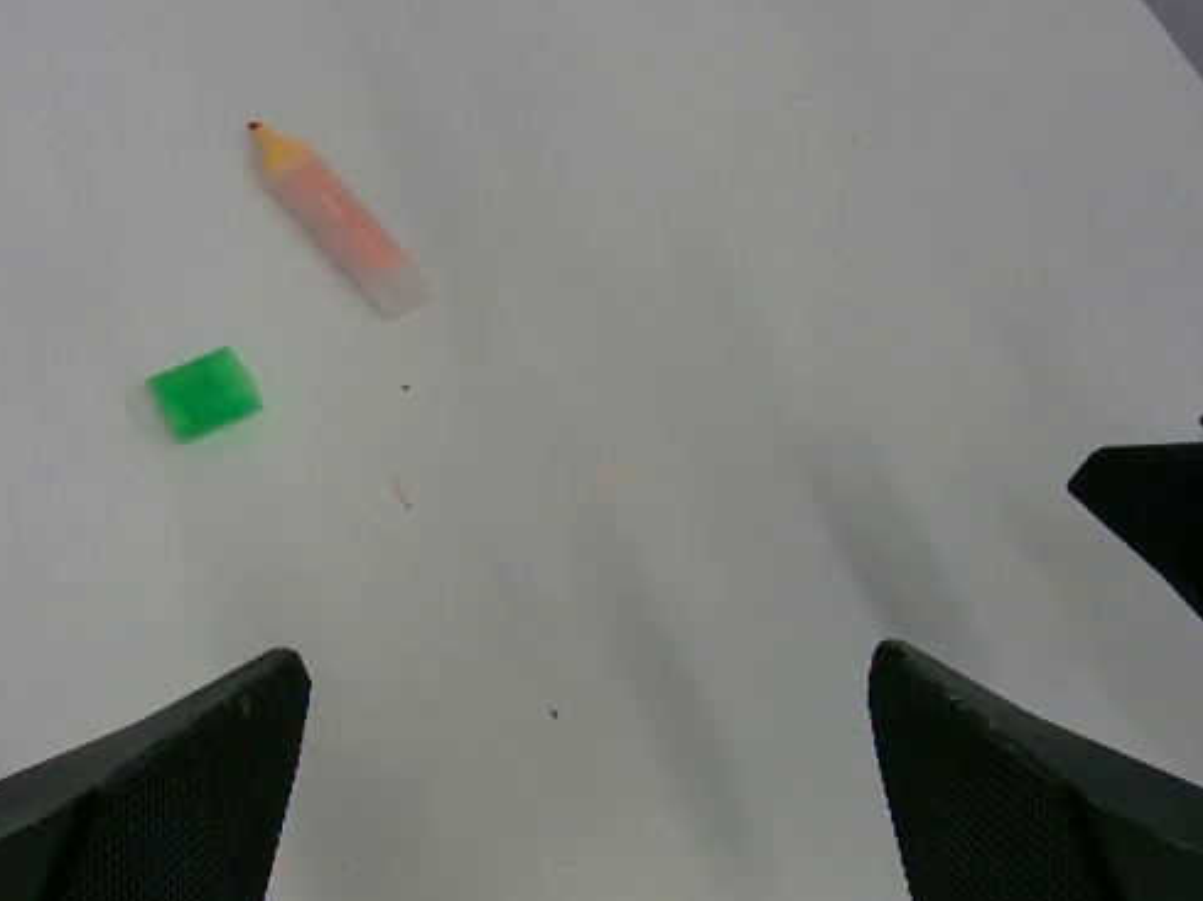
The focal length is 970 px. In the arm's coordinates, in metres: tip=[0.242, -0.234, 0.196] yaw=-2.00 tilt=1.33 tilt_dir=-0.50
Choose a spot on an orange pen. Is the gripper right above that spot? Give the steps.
Orange pen: at (300, 180)
Spot straight below the gripper: (431, 837)
Error right in the picture ~ -0.072 m
Error up in the picture ~ 0.253 m
Picture right, in the arm's axes = (cos(yaw), sin(yaw)) = (cos(-2.00), sin(-2.00)) = (-0.416, -0.909)
Picture up, in the arm's axes = (-sin(yaw), cos(yaw)) = (0.909, -0.416)
Move = error right * picture right + error up * picture up = -0.072 * (-0.416, -0.909) + 0.253 * (0.909, -0.416) = (0.260, -0.040) m
Goal = tip + move = (0.242, -0.234) + (0.260, -0.040) = (0.502, -0.274) m
Length of the move = sqrt(0.260**2 + (-0.040)**2) = 0.263 m
Lined up (within 0.02 m)? 0.263 >= 0.02, so no
